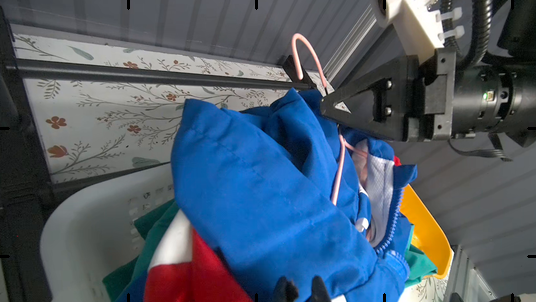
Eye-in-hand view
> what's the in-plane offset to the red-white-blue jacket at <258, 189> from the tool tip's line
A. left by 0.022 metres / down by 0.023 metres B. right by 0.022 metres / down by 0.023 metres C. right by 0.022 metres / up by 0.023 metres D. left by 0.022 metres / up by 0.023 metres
D
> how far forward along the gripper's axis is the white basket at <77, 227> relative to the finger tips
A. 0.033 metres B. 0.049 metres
B
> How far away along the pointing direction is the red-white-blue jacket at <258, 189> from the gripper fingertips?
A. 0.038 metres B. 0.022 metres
A
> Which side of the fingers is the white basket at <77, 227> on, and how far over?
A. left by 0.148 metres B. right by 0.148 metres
A
